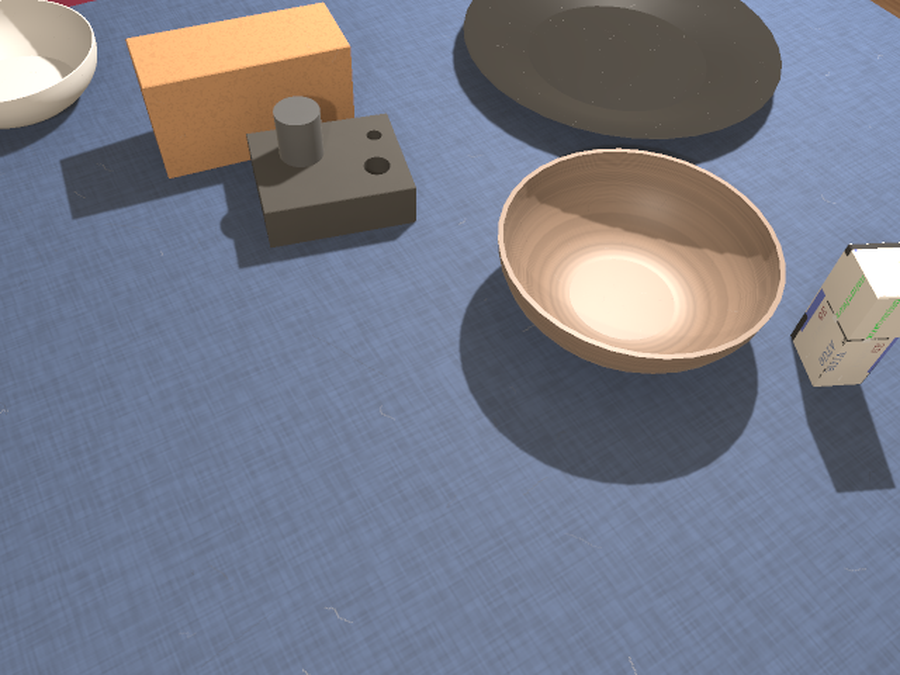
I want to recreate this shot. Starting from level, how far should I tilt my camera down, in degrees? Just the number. 53
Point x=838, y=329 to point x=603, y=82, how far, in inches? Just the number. 11.7
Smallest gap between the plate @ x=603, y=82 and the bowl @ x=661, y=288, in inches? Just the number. 2.3
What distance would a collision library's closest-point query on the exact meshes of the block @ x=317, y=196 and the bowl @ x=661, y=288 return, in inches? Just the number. 2.6
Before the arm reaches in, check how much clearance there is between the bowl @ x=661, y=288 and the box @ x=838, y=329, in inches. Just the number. 0.9
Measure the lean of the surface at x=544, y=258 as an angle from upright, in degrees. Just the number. 56
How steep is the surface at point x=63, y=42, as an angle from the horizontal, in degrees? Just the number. 48
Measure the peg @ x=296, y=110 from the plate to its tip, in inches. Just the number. 1.3
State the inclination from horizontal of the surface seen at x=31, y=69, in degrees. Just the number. 0
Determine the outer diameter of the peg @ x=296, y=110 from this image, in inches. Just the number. 1.2
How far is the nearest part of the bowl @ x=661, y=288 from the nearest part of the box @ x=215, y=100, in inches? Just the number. 6.0
